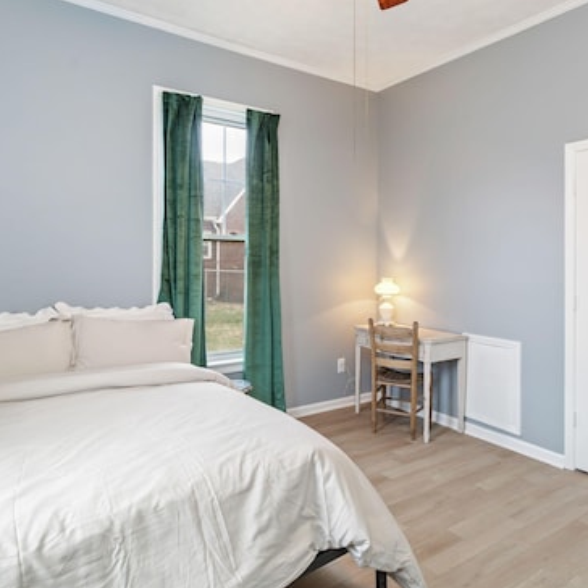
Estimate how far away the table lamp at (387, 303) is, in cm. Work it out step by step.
Endpoints: (384, 277), (391, 323)
True size: about 40.3 cm
Size in the image = sqrt((391 - 384)^2 + (323 - 277)^2) = 47 px
Focal length: about 480 px
Distance from the camera = focal length * true size / size in the image = 480 * 40.3 / 47 = 411.6 cm
